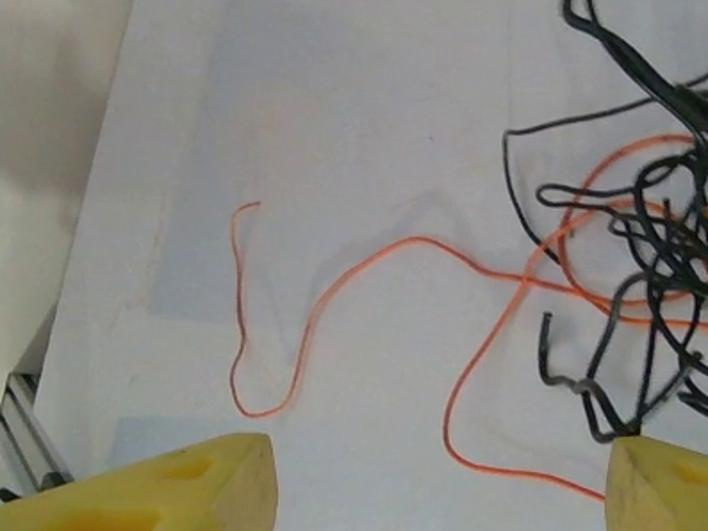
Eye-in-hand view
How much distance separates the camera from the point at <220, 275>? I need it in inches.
16.8 inches
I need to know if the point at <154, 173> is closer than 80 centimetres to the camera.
Yes
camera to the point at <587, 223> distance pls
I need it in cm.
21.9 centimetres
